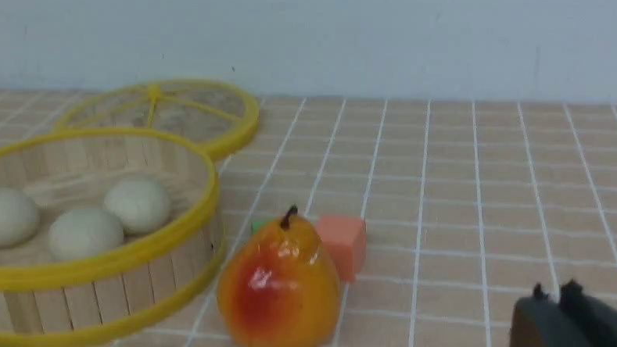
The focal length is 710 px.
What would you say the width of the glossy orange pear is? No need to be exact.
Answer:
8 cm
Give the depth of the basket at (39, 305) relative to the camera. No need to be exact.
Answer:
46 cm
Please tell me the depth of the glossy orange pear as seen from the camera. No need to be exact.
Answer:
43 cm
